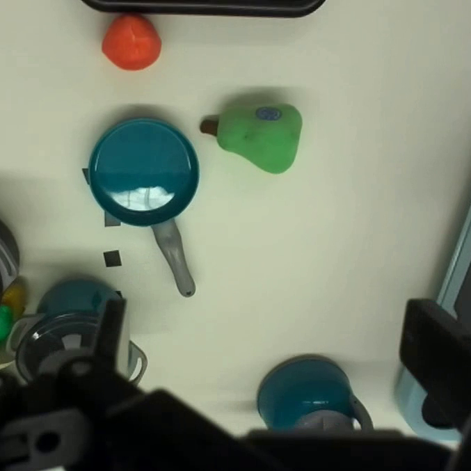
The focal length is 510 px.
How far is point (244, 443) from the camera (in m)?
0.086
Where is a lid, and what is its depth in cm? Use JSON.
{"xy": [53, 337], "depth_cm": 51.4}
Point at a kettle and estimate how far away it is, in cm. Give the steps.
Location: (301, 389)
Endpoints: (258, 393), (352, 393)
Size in the image = 352 - 258 = 94 px
Actual size ≈ 11.5 cm
Depth = focal length · actual size / size in the image = 510 · 11.5 / 94 = 62.4 cm
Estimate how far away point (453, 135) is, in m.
0.552
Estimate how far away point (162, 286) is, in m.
0.604
